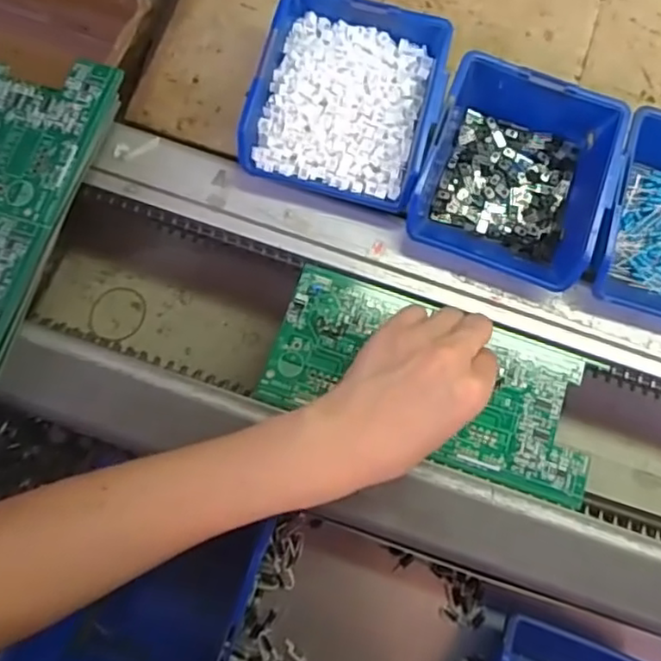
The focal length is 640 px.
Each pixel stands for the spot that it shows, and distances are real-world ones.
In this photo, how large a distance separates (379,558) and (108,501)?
0.645 ft

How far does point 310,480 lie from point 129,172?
24.5 cm

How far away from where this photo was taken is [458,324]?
37.5cm

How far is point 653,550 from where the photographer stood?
0.40m

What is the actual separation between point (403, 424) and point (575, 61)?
31.4 centimetres

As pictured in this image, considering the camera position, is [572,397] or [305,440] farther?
[572,397]

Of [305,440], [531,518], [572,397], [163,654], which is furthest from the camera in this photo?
[572,397]

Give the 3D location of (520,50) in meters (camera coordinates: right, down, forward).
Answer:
(0.147, -0.217, 0.457)

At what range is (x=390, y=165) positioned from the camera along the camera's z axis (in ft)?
1.38

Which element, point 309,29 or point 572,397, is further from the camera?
point 572,397

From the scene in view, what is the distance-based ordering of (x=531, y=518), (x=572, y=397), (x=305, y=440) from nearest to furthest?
(x=305, y=440), (x=531, y=518), (x=572, y=397)

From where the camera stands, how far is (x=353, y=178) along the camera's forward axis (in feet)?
1.38

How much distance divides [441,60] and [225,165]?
0.17m

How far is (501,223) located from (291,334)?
0.17m

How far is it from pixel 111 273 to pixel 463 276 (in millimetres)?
292

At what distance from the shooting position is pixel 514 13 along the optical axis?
46.1cm

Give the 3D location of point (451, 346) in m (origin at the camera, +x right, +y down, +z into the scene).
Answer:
(0.068, 0.007, 0.354)

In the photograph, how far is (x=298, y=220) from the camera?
43.7cm

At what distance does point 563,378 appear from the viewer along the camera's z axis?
428mm

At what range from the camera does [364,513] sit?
1.321ft

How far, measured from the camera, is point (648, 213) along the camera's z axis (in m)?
0.44

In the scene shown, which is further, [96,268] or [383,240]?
[96,268]

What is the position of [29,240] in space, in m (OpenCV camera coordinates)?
(-0.178, -0.058, 0.408)
